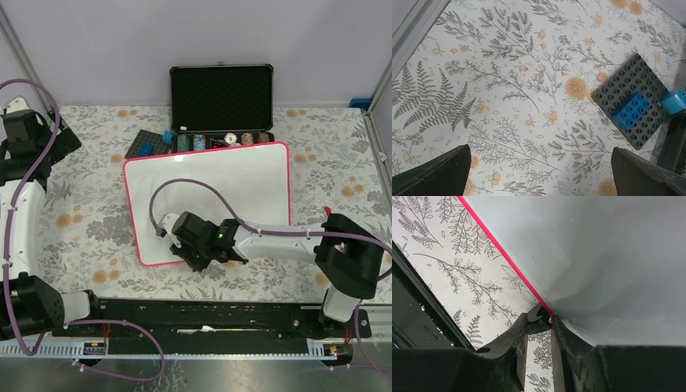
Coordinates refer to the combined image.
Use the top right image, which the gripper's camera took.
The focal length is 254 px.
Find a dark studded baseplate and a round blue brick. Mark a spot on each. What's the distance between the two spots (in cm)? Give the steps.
Dark studded baseplate: pixel (637, 87), depth ≈ 45.9 cm
Round blue brick: pixel (675, 100), depth ≈ 44.9 cm
Difference across the image ≈ 7.0 cm
Depth difference = 45.9 - 44.9 = 1.0 cm
Total distance = √(difference across the image² + depth difference²) = √(7.0² + 1.0²) = 7.1 cm
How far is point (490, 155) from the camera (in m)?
0.385
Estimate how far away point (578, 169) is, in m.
0.421
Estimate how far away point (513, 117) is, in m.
0.401
